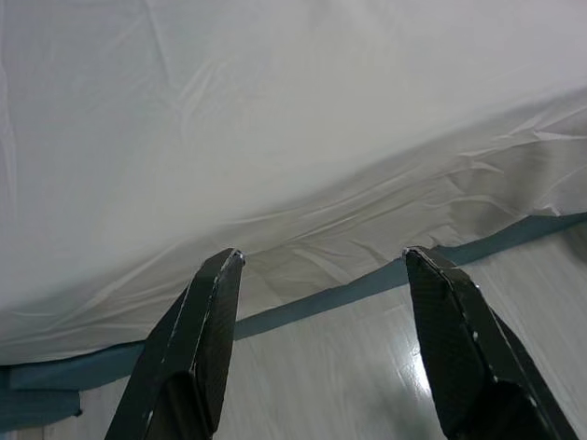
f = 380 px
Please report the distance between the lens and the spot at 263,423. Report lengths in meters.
0.660m
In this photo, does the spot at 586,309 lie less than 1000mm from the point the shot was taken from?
yep
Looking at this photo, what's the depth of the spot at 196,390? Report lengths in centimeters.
6.9cm
